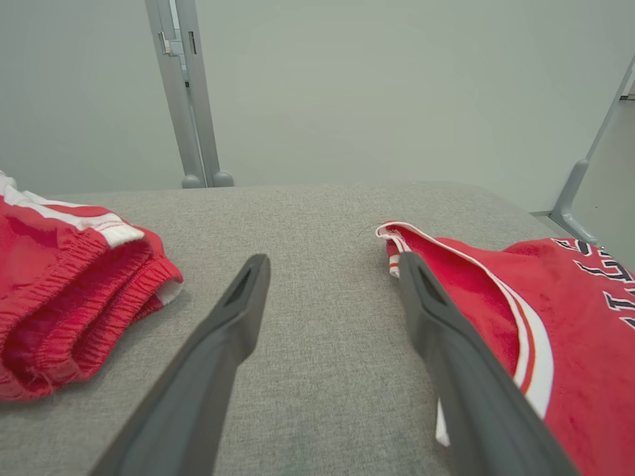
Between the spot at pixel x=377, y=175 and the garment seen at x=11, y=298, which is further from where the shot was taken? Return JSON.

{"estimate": "spot at pixel x=377, y=175"}

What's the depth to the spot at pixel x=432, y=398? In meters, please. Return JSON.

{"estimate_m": 0.171}

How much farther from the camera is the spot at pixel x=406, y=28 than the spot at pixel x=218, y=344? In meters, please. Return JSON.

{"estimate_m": 0.493}

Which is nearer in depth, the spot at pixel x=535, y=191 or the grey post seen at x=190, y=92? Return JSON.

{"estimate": "grey post seen at x=190, y=92"}

